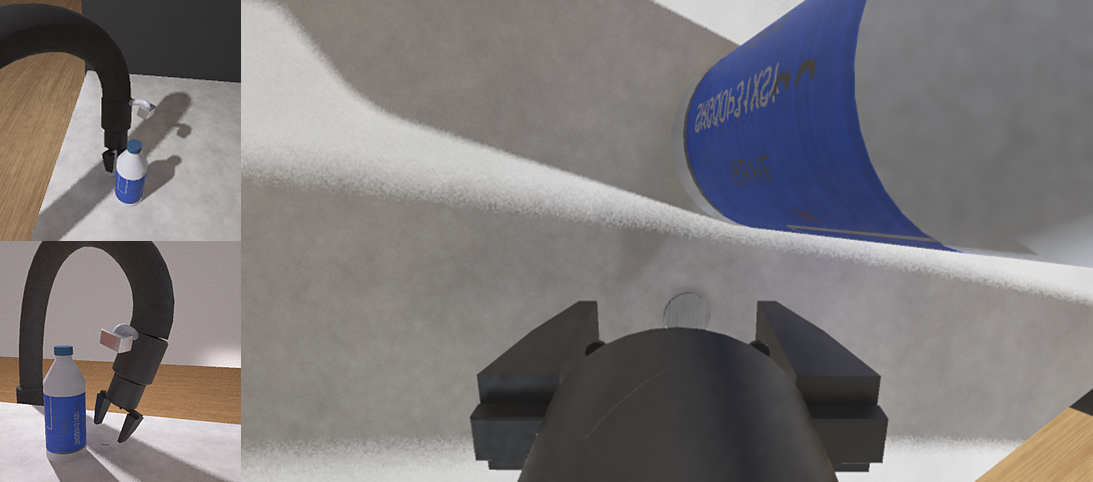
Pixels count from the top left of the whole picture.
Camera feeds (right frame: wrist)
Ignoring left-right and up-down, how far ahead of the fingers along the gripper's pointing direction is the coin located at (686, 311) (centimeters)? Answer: 2.6 cm more.
